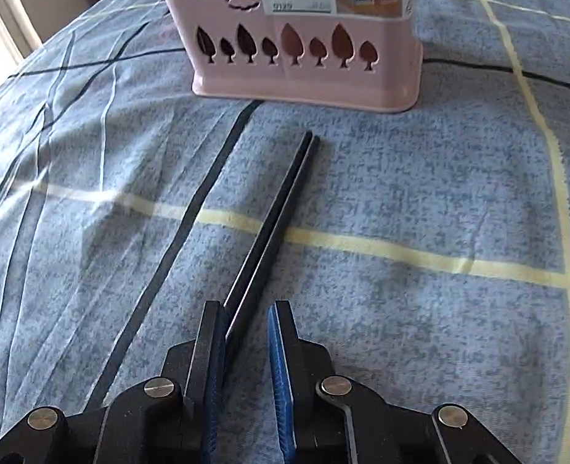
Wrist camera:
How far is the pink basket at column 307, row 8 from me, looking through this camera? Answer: The depth is 165 millimetres.
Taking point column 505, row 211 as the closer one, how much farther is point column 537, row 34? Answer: It's 87 millimetres deeper.
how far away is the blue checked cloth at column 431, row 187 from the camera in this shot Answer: Approximately 158 millimetres.
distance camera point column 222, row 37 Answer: 198 millimetres or so.
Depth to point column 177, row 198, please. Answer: 178 millimetres or so.
